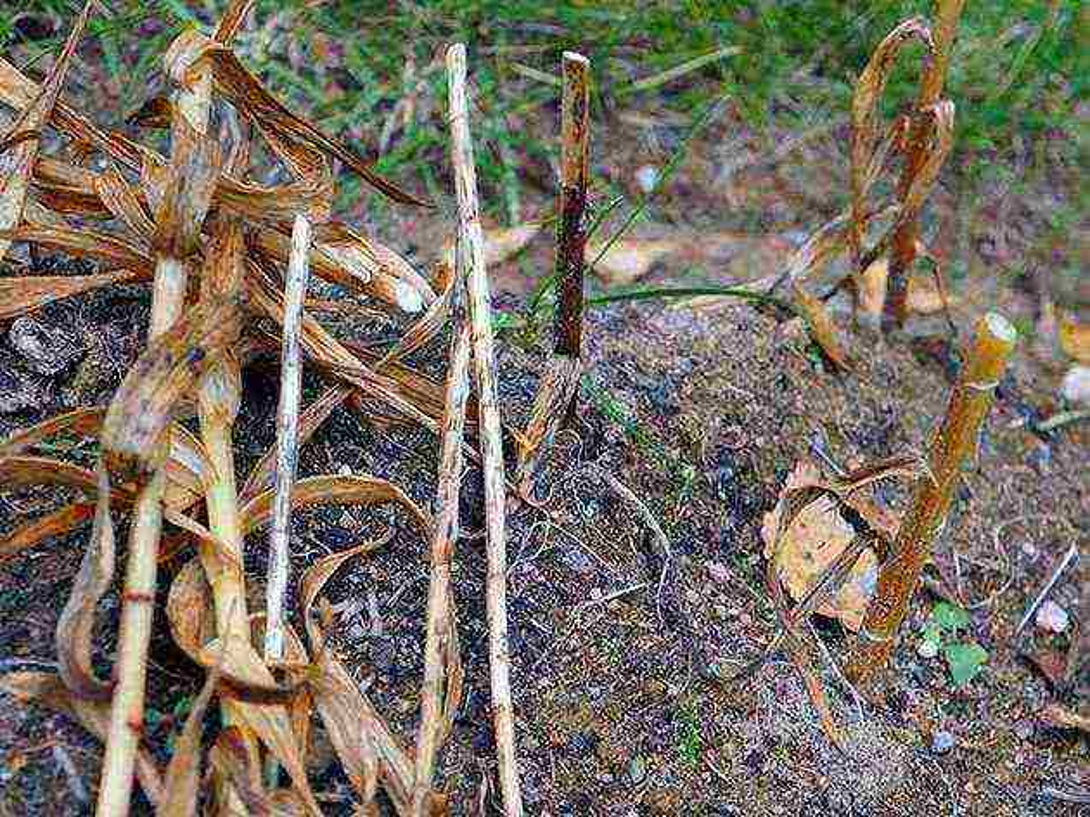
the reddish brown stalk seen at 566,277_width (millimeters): 11
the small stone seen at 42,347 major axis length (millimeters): 32
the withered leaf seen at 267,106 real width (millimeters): 12
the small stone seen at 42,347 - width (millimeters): 20
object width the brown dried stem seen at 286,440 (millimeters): 7
